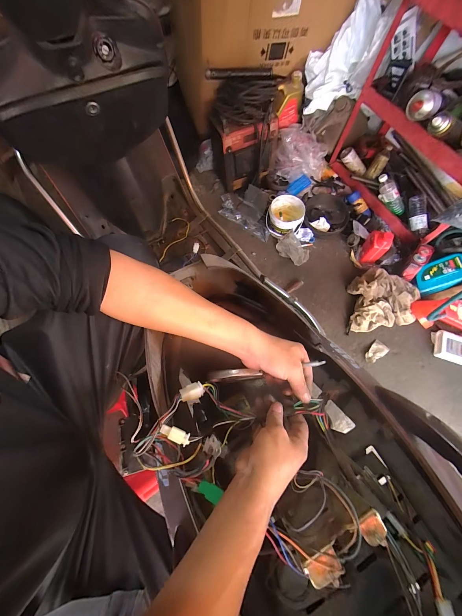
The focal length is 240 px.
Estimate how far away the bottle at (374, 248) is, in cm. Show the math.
Edge pixels: (386, 231), (363, 265)
True size ≈ 18.9 cm
Size in the image = sqrt((386 - 363)^2 + (265 - 231)^2) = 41 px
Depth = focal length * true size / size in the image = 240 * 18.9 / 41 = 110.6 cm
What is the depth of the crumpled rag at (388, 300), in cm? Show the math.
Edge pixels: (347, 293), (419, 293)
True size ≈ 32.6 cm
Size in the image = 419 - 347 = 72 px
Depth = focal length * true size / size in the image = 240 * 32.6 / 72 = 108.7 cm
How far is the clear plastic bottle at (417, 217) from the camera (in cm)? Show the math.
Edge pixels: (418, 195), (419, 235)
True size ≈ 18.5 cm
Size in the image = sqrt((419 - 418)^2 + (235 - 195)^2) = 40 px
Depth = focal length * true size / size in the image = 240 * 18.5 / 40 = 111.0 cm
